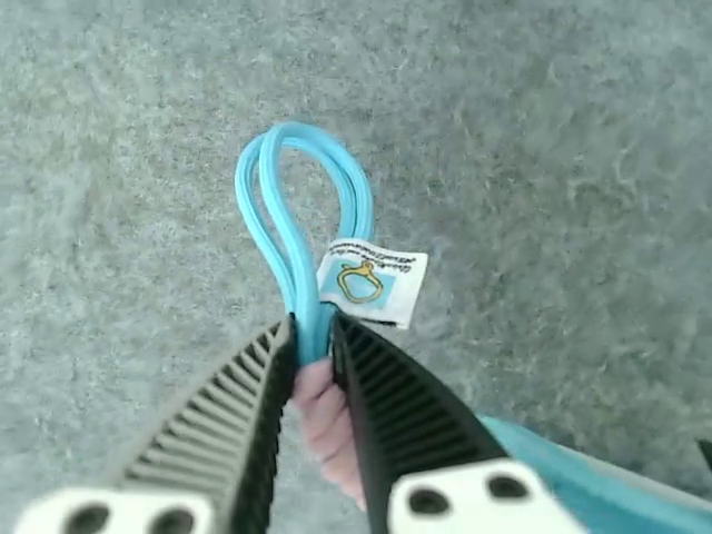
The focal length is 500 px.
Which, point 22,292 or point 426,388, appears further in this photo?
point 22,292

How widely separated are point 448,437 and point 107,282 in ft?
0.594

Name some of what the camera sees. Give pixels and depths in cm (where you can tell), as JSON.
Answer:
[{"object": "pouch", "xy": [591, 478]}, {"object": "grey carpet", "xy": [580, 134], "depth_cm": 20.7}, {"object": "white label tag", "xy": [372, 284], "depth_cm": 14.1}]

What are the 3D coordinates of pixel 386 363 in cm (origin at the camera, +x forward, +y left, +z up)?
(11.1, -0.8, -2.1)

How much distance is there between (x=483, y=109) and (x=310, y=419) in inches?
5.79

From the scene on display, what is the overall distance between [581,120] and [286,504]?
20.5 cm

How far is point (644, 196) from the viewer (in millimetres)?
208

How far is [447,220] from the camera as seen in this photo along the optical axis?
0.692ft

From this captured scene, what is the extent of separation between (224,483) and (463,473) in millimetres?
37

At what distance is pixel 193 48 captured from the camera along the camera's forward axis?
21.0 centimetres

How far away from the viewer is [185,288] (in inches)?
8.55

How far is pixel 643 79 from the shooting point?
20.5 cm

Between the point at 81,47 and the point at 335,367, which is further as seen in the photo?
the point at 81,47

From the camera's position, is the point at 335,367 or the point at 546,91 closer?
the point at 335,367

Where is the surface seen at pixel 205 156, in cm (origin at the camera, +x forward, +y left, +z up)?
(21.3, 6.2, 4.8)

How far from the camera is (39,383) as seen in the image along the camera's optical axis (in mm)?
223

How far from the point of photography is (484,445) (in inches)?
3.36

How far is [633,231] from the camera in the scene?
0.209 metres
